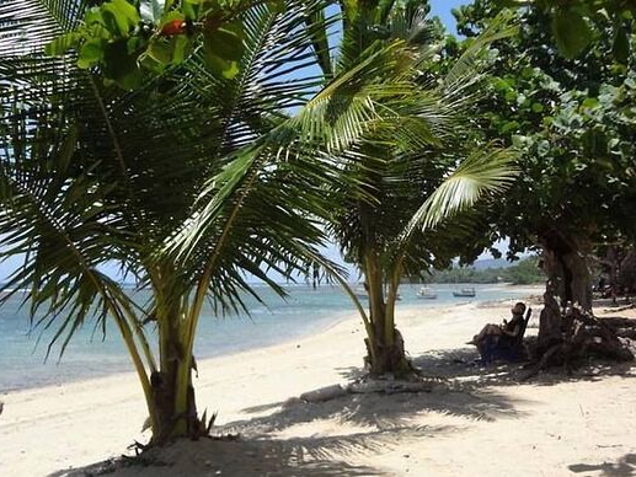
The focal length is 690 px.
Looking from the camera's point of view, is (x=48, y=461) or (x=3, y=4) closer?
(x=3, y=4)

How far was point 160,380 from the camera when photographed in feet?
15.6

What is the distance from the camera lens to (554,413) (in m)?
5.83

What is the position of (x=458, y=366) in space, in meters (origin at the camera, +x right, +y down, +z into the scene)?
(2.02, 1.85, 9.99)

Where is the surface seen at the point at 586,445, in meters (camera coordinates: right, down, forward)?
(1.79, 1.38, 4.63)

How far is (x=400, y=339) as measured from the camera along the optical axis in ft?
25.9

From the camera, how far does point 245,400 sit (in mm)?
9445

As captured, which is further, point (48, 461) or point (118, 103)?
point (48, 461)

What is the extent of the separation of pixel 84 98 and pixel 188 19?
285 cm

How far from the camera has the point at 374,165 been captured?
22.7 feet

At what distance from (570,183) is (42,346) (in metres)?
22.0

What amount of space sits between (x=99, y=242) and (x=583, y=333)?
6339 mm

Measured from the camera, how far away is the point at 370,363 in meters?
7.98

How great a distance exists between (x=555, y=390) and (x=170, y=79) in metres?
5.02

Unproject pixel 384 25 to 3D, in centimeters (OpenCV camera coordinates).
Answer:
(73, -235, 762)

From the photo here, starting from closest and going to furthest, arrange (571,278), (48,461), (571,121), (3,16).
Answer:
(3,16) < (48,461) < (571,121) < (571,278)

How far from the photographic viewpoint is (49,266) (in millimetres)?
4112

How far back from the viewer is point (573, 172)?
7.51 meters

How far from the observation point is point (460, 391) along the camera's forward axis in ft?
23.6

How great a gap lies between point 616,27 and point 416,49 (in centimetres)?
552

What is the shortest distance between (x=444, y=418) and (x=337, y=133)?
10.4 feet

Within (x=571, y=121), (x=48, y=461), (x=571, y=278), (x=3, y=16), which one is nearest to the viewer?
(x=3, y=16)

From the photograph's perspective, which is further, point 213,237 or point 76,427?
point 76,427
